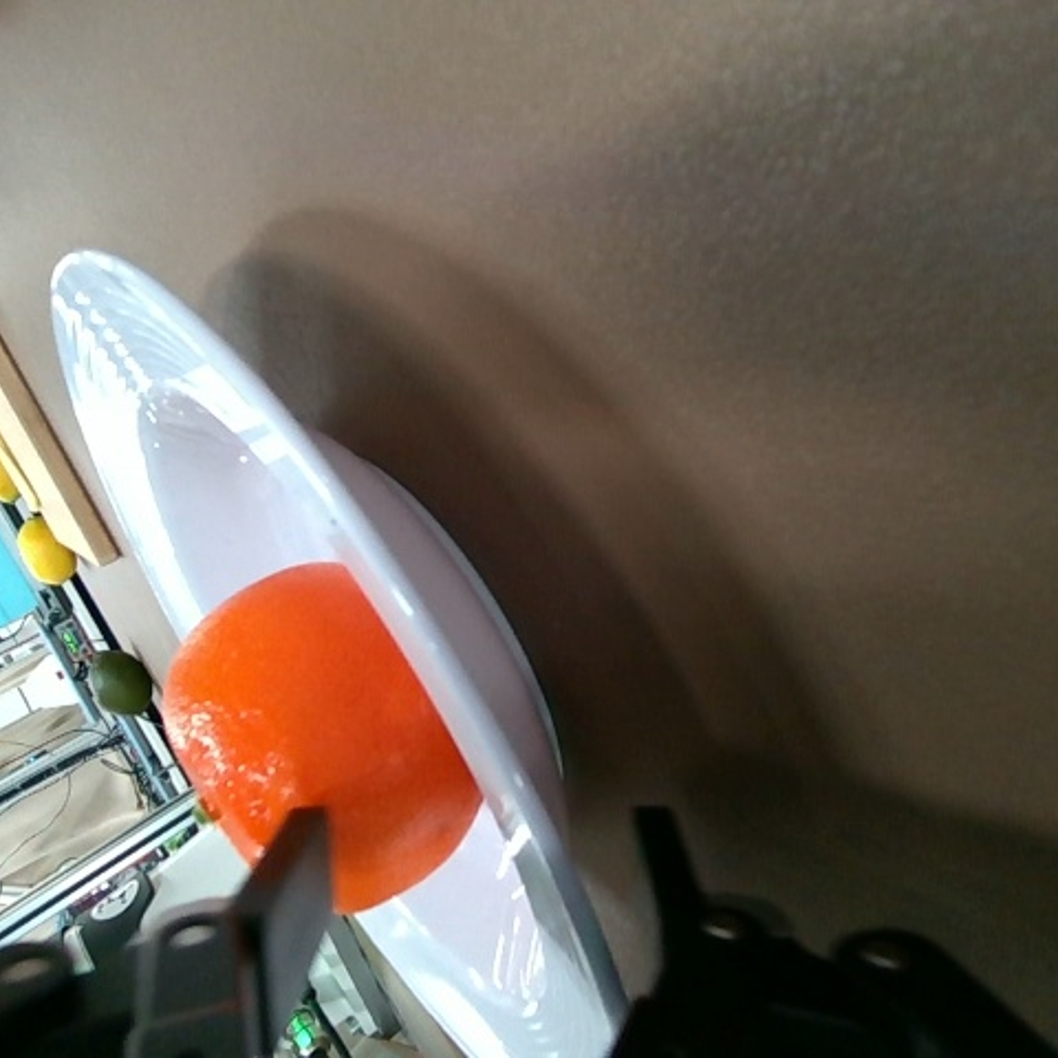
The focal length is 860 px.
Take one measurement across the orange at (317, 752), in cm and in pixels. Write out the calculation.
Actual size ≈ 6.9 cm
Edge pixels: (225, 603), (403, 890)
Size in pixels = √((403 − 225)² + (890 − 603)²) = 338 px
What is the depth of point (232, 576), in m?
0.251
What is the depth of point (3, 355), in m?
0.603
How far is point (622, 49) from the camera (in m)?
0.087
